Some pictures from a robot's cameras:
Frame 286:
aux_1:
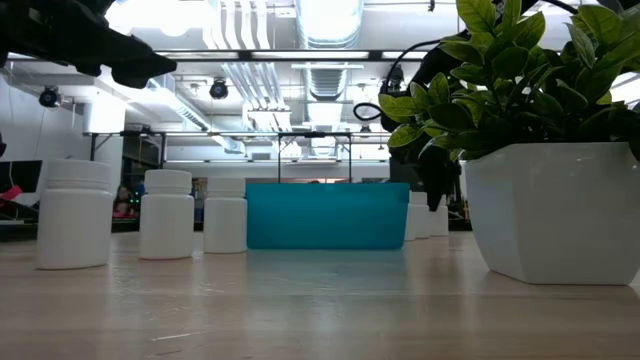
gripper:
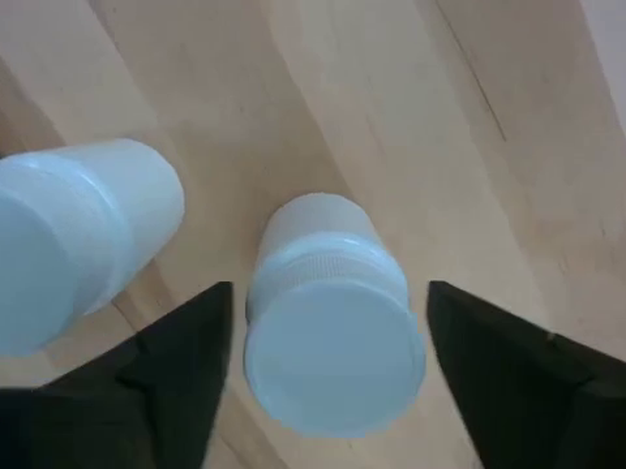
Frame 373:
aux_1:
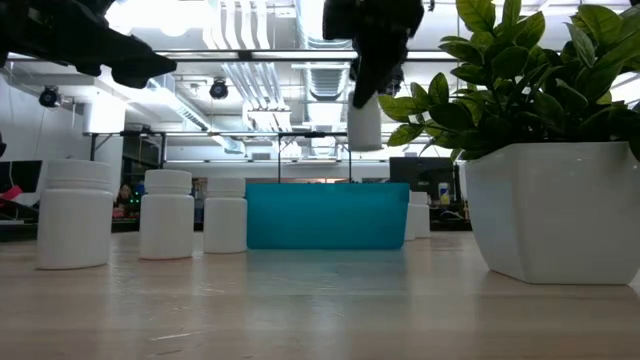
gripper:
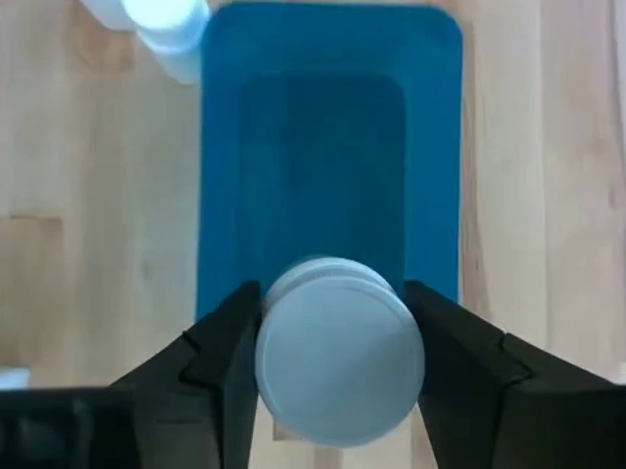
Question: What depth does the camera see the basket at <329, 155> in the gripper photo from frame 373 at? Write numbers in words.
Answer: Two hundred seventy-one millimetres

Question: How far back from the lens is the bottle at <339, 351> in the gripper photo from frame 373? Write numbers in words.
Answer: Eighty-six millimetres

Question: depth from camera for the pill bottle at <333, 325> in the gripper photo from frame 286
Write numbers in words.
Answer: Seventy-eight millimetres

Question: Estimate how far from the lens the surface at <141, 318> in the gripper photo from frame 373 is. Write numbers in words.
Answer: Two hundred sixty-six millimetres

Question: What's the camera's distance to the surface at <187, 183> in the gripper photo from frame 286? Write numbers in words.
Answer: One hundred forty-five millimetres

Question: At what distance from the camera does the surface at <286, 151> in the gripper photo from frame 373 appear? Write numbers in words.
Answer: Two hundred seventy millimetres

